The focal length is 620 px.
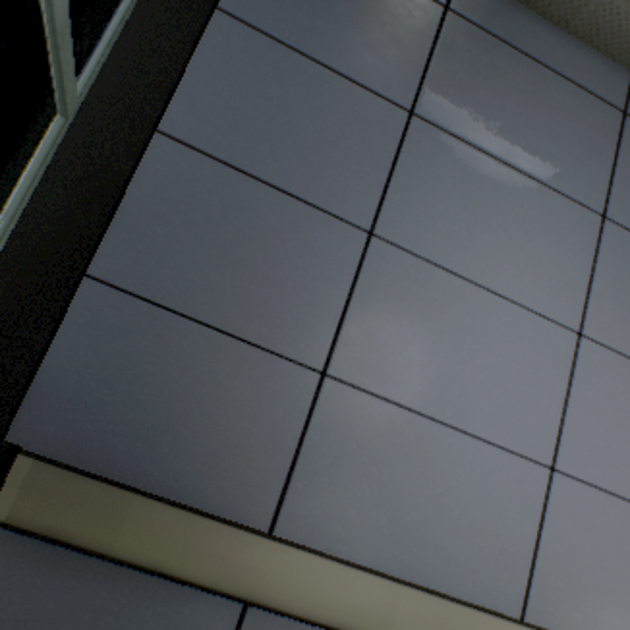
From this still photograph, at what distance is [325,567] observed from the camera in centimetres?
157

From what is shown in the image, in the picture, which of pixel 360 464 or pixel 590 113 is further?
pixel 590 113

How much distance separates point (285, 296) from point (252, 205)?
0.29 metres

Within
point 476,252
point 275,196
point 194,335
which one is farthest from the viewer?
point 476,252

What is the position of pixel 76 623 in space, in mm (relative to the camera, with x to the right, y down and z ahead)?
(-567, 739, 1425)

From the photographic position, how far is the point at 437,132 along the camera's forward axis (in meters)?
2.17

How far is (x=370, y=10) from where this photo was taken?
223 cm

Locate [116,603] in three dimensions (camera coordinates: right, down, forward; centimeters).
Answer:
(-48, 71, 146)

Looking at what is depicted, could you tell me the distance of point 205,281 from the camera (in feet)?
5.81

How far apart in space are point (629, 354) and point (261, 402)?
52.5 inches

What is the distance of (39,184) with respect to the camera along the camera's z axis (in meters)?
1.69

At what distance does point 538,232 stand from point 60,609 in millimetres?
1858

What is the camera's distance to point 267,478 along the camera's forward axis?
166 centimetres

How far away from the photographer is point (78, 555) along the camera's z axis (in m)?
1.47

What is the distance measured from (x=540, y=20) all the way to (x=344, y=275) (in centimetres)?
139

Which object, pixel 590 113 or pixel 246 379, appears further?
pixel 590 113

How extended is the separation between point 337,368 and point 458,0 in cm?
149

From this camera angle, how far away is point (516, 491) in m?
1.87

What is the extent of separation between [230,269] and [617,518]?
1.47 metres

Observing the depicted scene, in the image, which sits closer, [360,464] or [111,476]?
[111,476]

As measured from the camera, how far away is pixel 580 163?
2330 millimetres

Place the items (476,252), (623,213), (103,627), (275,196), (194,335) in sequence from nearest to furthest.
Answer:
1. (103,627)
2. (194,335)
3. (275,196)
4. (476,252)
5. (623,213)

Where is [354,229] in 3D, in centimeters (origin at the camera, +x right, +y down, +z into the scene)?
(13, -26, 196)
